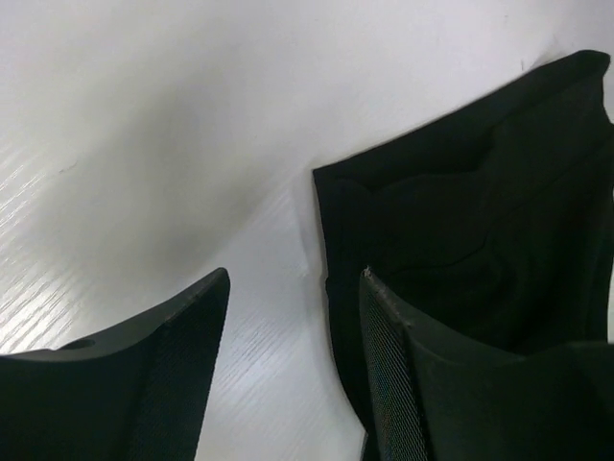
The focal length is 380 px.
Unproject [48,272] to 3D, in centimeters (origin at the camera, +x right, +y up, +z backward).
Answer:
(-11.1, -1.6, -16.0)

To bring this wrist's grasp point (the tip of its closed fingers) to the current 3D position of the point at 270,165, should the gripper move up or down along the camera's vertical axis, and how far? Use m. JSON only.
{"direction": "up", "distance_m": 0.053}

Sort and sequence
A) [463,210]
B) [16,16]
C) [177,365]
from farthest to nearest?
[463,210], [16,16], [177,365]

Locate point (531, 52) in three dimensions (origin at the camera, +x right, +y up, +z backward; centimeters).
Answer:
(17.2, 13.9, -28.5)

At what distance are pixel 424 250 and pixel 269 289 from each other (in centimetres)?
10.3

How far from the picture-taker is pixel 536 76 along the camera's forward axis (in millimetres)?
282

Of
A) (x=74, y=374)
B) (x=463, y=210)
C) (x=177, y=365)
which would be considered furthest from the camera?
(x=463, y=210)

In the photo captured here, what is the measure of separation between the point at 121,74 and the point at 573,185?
332mm

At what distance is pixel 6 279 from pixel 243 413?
0.425 feet

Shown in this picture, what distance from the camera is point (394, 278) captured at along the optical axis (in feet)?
0.764

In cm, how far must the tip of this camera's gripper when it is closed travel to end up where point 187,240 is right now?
6.4

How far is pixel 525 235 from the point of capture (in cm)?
28.4

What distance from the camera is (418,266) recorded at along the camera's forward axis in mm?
239

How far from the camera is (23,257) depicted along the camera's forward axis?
15.5cm

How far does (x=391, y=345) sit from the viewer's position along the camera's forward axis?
92 millimetres

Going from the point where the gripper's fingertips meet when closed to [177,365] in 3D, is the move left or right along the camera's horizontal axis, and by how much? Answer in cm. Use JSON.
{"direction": "left", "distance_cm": 2.6}

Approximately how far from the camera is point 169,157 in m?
0.177

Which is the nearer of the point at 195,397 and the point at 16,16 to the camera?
the point at 195,397

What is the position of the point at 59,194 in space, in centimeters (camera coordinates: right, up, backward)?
(-10.5, 1.7, -15.9)

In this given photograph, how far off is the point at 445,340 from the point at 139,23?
7.05 inches

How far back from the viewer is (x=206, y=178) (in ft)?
0.610

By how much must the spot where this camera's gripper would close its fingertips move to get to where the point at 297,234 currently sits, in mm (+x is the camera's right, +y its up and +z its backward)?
(1, 16, -61)

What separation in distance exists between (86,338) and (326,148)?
0.531 ft

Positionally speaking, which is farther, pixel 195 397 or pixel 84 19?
pixel 84 19

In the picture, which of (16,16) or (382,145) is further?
(382,145)

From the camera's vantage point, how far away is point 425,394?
0.218 feet

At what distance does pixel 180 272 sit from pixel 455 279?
6.96 inches
